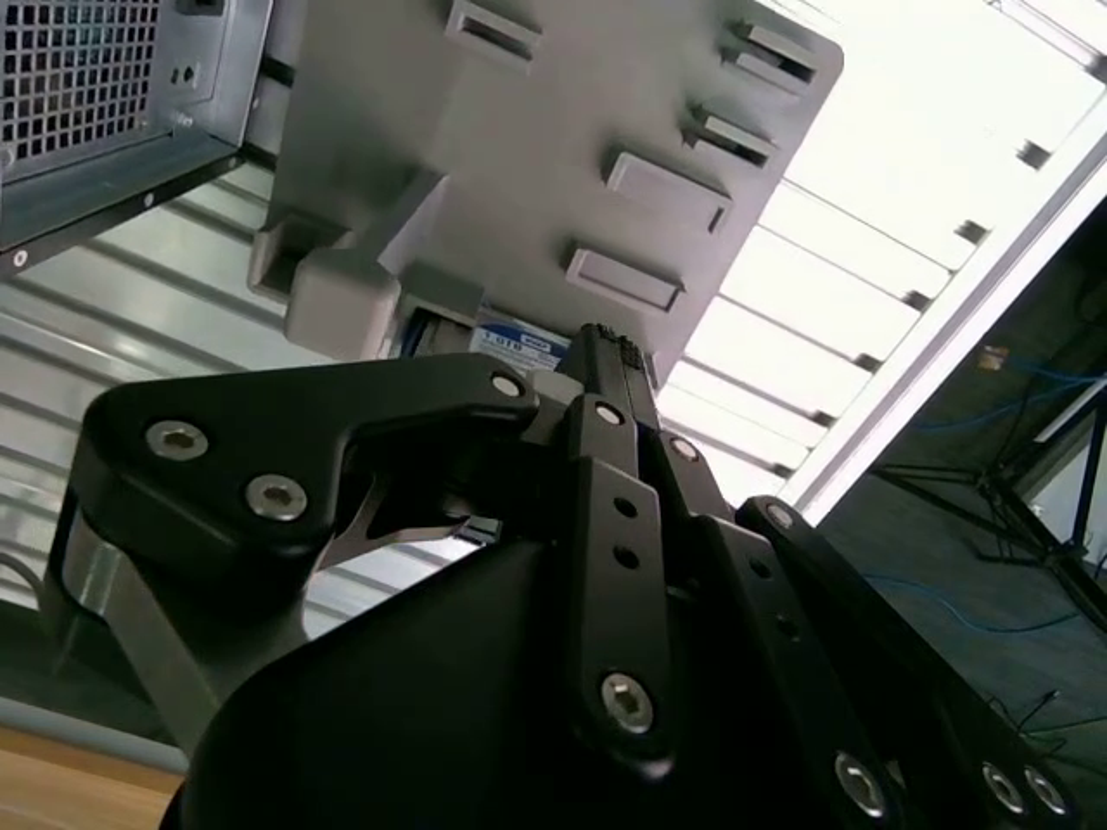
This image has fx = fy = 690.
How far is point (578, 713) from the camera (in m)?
0.061
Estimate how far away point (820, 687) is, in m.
0.076
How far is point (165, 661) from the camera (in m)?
0.071
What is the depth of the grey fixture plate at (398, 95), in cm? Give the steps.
Actual size ≈ 21.5 cm
Edge pixels: (307, 28), (761, 210)
Size in the image = sqrt((761 - 307)^2 + (210 - 28)^2) = 489 px
Depth = focal length * actual size / size in the image = 690 * 21.5 / 489 = 30.3 cm
